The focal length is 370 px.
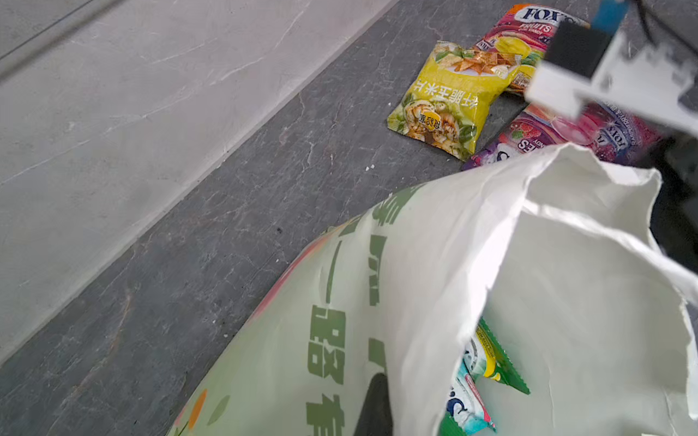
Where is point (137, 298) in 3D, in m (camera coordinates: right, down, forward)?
(-0.248, 0.087, 0.486)

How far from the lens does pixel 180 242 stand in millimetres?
511

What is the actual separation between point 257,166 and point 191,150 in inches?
4.18

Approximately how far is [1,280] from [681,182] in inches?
25.86

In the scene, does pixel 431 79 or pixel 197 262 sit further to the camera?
pixel 197 262

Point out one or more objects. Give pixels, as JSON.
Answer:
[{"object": "paper bag", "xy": [581, 302]}]

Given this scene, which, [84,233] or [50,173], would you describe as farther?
[84,233]

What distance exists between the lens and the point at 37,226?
19.31 inches

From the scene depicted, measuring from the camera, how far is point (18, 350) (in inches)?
20.06

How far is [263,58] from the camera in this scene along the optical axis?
57.3 cm

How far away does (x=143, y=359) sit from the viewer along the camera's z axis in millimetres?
439

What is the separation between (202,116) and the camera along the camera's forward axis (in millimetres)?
553

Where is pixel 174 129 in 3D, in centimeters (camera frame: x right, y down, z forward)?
(-23.8, -11.7, 53.8)

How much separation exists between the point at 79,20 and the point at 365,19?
0.411 meters

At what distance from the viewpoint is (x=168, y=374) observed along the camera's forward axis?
417mm

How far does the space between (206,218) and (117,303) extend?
134 mm

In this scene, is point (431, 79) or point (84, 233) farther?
point (84, 233)

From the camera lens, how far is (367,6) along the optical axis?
0.645 meters
